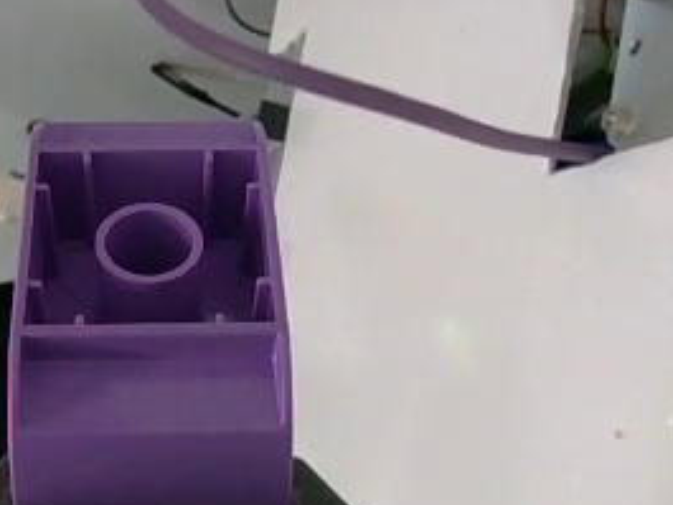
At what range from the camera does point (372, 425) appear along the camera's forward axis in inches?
21.78

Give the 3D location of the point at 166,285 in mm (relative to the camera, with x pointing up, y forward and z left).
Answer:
(-4, 119, 20)

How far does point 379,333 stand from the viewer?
0.574m

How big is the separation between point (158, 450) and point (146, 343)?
12 millimetres

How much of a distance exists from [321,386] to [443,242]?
14.8cm

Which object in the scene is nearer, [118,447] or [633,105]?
[118,447]

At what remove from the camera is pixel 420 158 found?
0.579 metres

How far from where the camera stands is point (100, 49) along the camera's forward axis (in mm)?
1891

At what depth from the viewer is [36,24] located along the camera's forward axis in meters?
1.822

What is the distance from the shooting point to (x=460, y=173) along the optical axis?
0.531 m

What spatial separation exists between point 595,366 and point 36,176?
304 millimetres

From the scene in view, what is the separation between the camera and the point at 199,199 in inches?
5.26

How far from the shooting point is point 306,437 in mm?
634

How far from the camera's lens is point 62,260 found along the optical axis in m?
0.126

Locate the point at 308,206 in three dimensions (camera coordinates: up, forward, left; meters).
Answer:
(0.032, 0.734, 0.022)

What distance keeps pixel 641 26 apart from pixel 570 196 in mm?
71

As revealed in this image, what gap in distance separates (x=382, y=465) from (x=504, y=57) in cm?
21.6

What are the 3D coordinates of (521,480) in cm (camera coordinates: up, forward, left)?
(-9.3, 41.6, -7.4)
